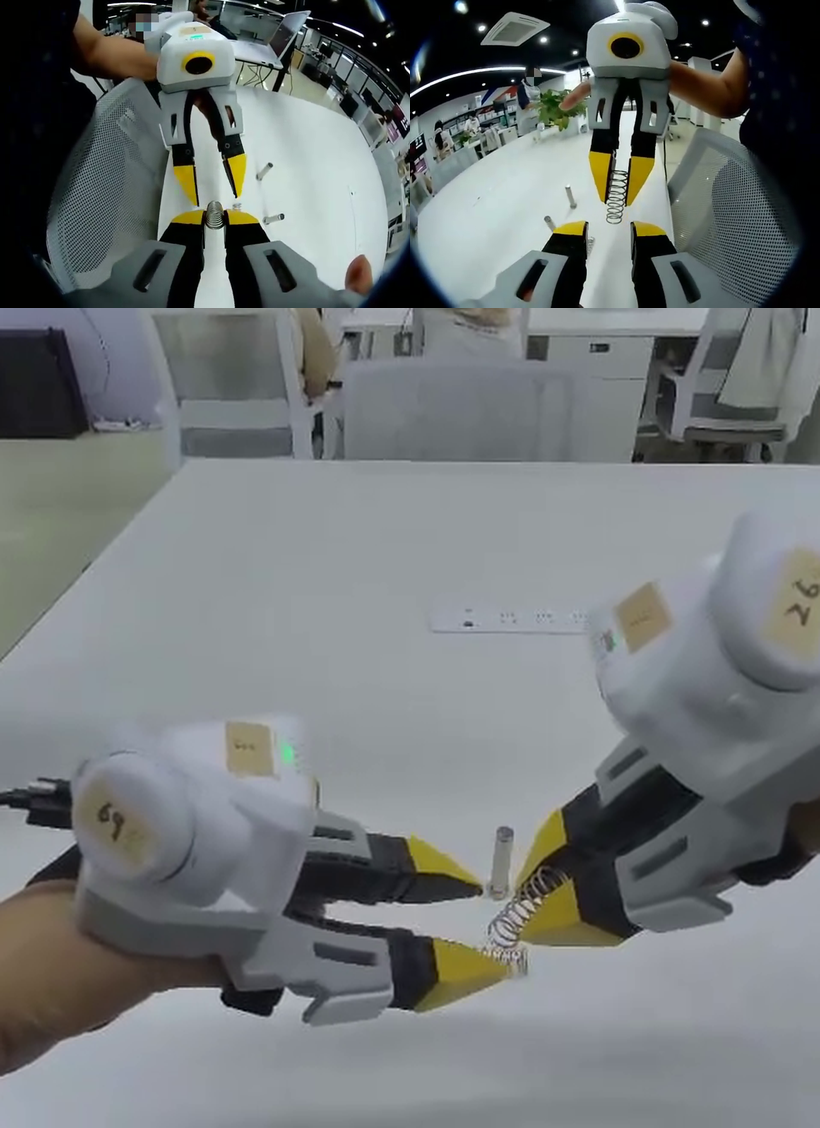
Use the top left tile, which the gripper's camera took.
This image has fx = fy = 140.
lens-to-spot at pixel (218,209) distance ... 12.0 centimetres.
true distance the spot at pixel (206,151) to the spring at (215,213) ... 20.5 centimetres.
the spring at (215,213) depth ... 11.5 centimetres.
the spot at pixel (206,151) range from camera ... 31.1 centimetres.
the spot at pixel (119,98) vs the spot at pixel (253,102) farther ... The spot at pixel (253,102).
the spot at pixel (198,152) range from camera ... 30.8 centimetres.
